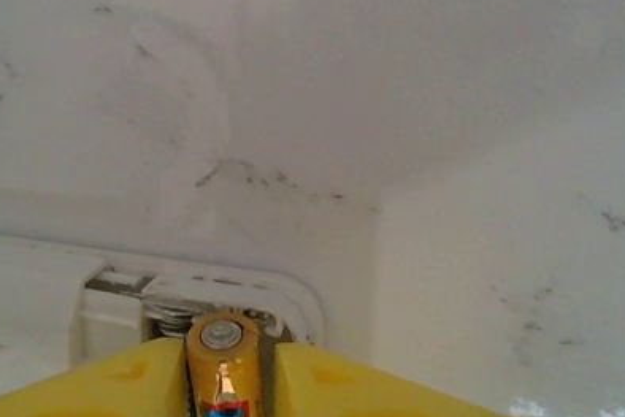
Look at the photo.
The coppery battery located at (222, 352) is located 0.3 inches from the end effector's fingertips.
